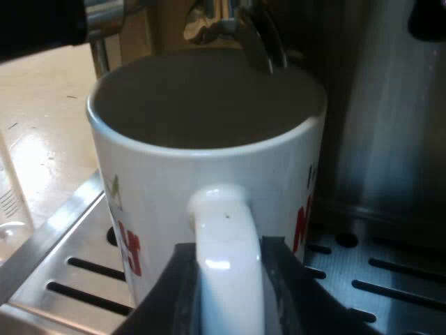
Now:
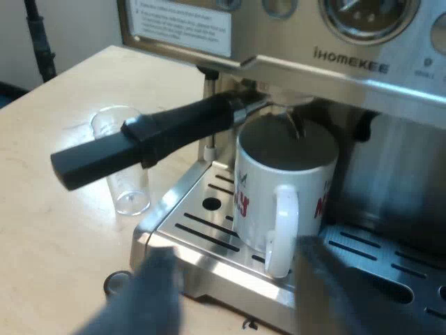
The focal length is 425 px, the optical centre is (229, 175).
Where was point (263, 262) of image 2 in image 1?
out of view
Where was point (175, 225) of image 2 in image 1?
[49, 286]
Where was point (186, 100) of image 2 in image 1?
hidden
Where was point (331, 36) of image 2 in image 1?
out of view
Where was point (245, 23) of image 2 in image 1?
out of view
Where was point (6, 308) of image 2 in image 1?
out of view
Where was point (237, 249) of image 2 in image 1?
hidden
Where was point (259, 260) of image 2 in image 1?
out of view
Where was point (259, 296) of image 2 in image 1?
out of view
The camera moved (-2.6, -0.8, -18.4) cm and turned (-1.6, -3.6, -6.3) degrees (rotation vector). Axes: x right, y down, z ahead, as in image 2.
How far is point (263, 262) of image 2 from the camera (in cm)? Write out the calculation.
Match in image 1: out of view, so can't triangulate
Estimated depth ≈ 36.1 cm
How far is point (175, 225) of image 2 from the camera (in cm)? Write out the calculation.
Match in image 1: (49, 286)
Lens distortion: small
Corrected for the turn = (49, 286) rotated by (1.6, 3.6, 6.3) degrees = (71, 253)
Disparity in x = 71 − 175 = -104 px
Pixels from centre = 71 − 229 = -158 px
Depth = (focal length × move right − pixels from centre × move ahead) ÷ disparity = (425 × (-2.6) − (-158) × (-18.4)) ÷ (-104) = (-1105 − 2907.2) ÷ (-104) = -4012.2 ÷ (-104) = 38.6 cm
